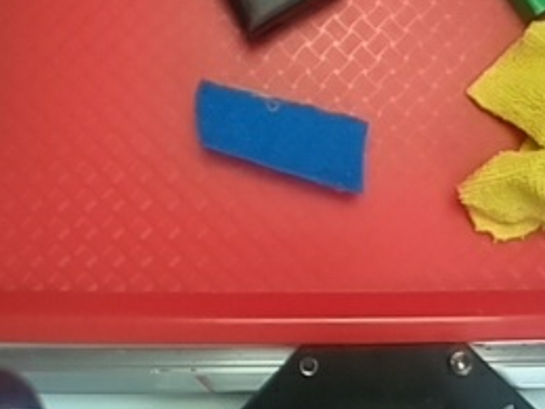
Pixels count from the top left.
1. Depth of the point at (191, 311) from the viewer? Give it in m.
0.280 m.
2. Please report the distance between the lens and the point at (453, 405). Give it in m.
0.262 m.
3. Tell me the distance from the camera to the point at (97, 181). Give it in m.
0.291 m.
4. Quick one: depth of the point at (340, 267)? Give it in m.
0.285 m.
5. Is the point at (1, 286) less than 0.1 m from the camera?
No.
6. 0.2 m: is the point at (231, 74) farther than that from the camera?
Yes.
